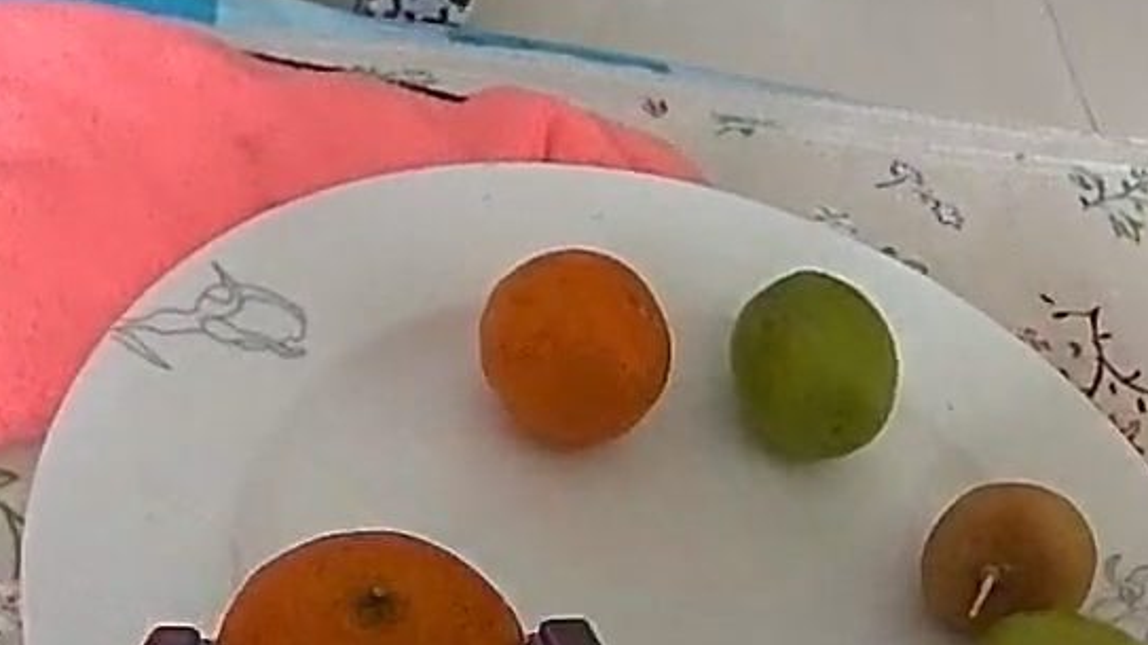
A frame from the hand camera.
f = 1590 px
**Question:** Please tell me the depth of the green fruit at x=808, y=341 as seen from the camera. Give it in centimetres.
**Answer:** 26.9 cm

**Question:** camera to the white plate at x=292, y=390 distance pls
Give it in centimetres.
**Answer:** 26.3 cm

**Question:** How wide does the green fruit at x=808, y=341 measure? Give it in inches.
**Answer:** 1.2 in

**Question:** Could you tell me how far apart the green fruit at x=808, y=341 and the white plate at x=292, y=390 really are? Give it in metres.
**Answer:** 0.090 m

